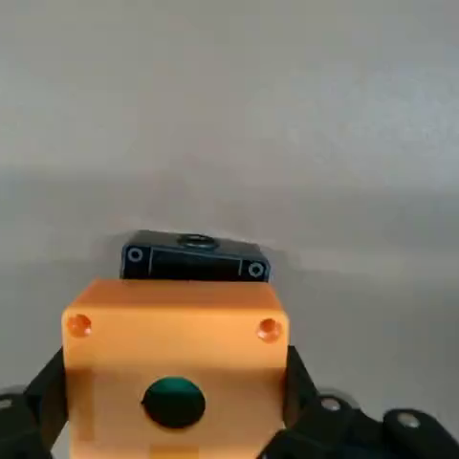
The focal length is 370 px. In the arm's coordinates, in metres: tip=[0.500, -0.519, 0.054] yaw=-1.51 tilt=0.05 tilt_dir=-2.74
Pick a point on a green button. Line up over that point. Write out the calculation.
Green button: at (175, 400)
Where the gripper would land: (180, 355)
Offset right in the picture ≈ -0.001 m
Offset up in the picture ≈ -0.002 m
Picture right, in the arm's axes = (cos(yaw), sin(yaw)) = (cos(-1.51), sin(-1.51)) = (0.061, -0.998)
Picture up, in the arm's axes = (-sin(yaw), cos(yaw)) = (0.998, 0.061)
Move = offset right × picture right + offset up × picture up = -0.001 × (0.061, -0.998) + (-0.002) × (0.998, 0.061) = (-0.002, 0.001) m
Target = tip + move = (0.500, -0.519) + (-0.002, 0.001) = (0.498, -0.518) m
Length of the move = √((-0.002)² + 0.001²) = 0.002 m
Lined up before the move (within 0.02 m)? 0.002 < 0.02, so yes
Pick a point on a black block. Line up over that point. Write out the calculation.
Black block: at (194, 259)
Where the gripper would land: (180, 355)
Offset right in the picture ≈ 0.006 m
Offset up in the picture ≈ 0.036 m
Picture right, in the arm's axes = (cos(yaw), sin(yaw)) = (cos(-1.51), sin(-1.51)) = (0.061, -0.998)
Picture up, in the arm's axes = (-sin(yaw), cos(yaw)) = (0.998, 0.061)
Move = offset right × picture right + offset up × picture up = 0.006 × (0.061, -0.998) + 0.036 × (0.998, 0.061) = (0.036, -0.004) m
Target = tip + move = (0.500, -0.519) + (0.036, -0.004) = (0.536, -0.523) m
Length of the move = √(0.036² + (-0.004)²) = 0.036 m
Lined up before the move (within 0.02 m)? 0.036 ≥ 0.02, so no
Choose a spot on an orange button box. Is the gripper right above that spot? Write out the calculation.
Orange button box: at (175, 320)
Where the gripper would land: (180, 355)
Offset right in the picture ≈ 0.000 m
Offset up in the picture ≈ 0.028 m
Picture right, in the arm's axes = (cos(yaw), sin(yaw)) = (cos(-1.51), sin(-1.51)) = (0.061, -0.998)
Picture up, in the arm's axes = (-sin(yaw), cos(yaw)) = (0.998, 0.061)
Move = offset right × picture right + offset up × picture up = 0.000 × (0.061, -0.998) + 0.028 × (0.998, 0.061) = (0.028, 0.002) m
Target = tip + move = (0.500, -0.519) + (0.028, 0.002) = (0.528, -0.517) m
Length of the move = √(0.028² + 0.002²) = 0.028 m
Lined up (within 0.02 m)? 0.028 ≥ 0.02, so no
